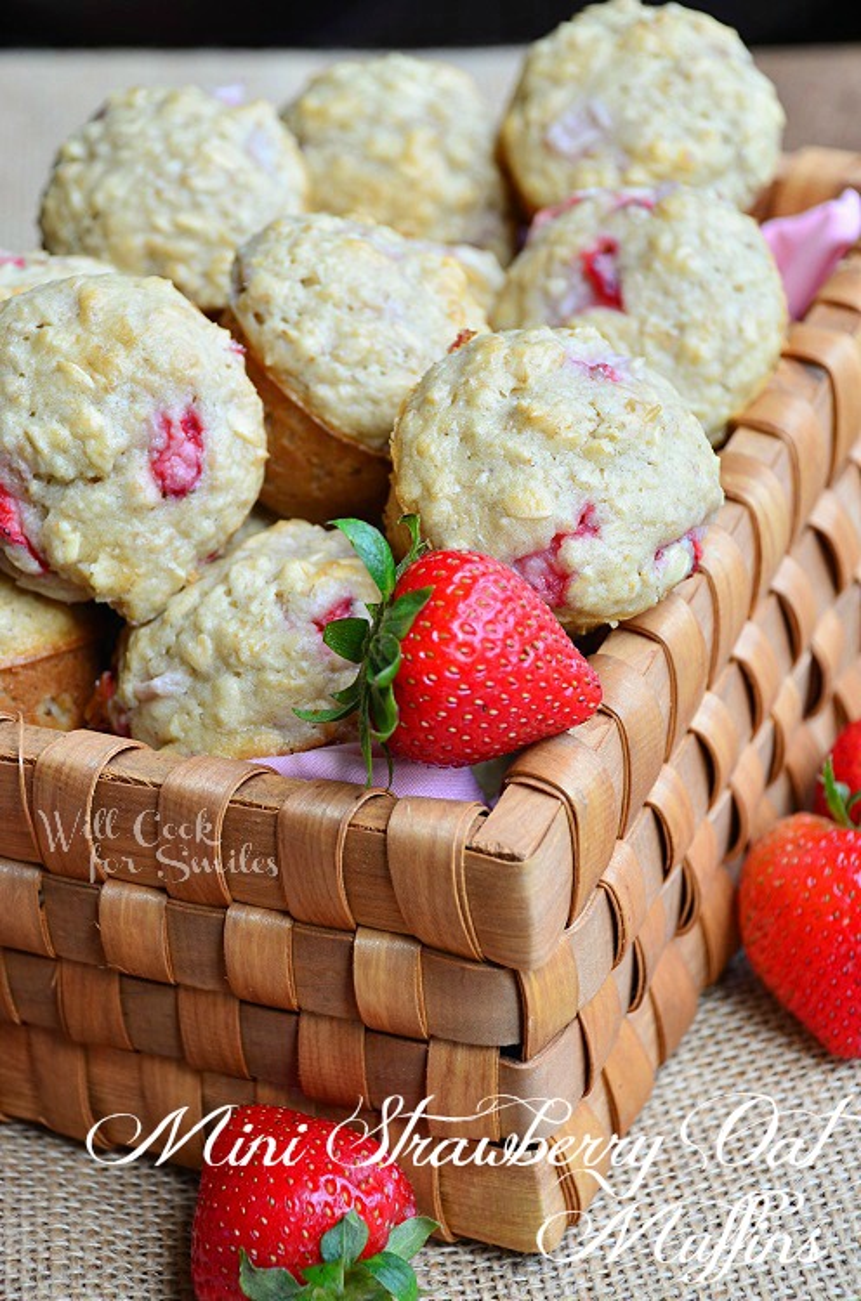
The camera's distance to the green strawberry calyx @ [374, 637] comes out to 311 mm.
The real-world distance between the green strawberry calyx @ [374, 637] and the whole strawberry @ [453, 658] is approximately 13 mm.
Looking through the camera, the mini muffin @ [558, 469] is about 334 mm away.
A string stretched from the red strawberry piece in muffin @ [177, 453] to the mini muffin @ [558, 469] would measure 58 mm.
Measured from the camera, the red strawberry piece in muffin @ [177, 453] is 344 mm away.
